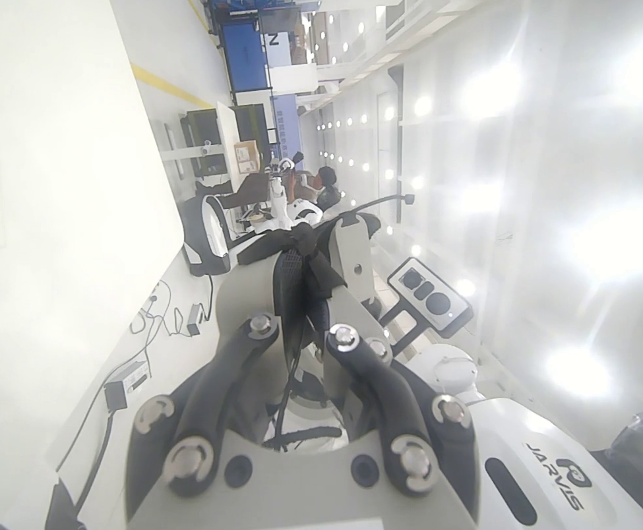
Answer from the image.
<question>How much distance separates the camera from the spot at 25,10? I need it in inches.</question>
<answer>12.8 inches.</answer>
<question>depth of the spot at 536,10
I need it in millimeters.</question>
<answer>3457 millimeters.</answer>
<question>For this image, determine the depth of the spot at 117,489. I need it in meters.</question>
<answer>1.231 meters.</answer>
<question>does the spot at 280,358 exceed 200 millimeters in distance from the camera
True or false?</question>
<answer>False.</answer>
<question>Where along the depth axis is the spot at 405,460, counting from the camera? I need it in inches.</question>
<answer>2.5 inches.</answer>
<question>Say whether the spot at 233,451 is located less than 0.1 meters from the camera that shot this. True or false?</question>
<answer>True.</answer>
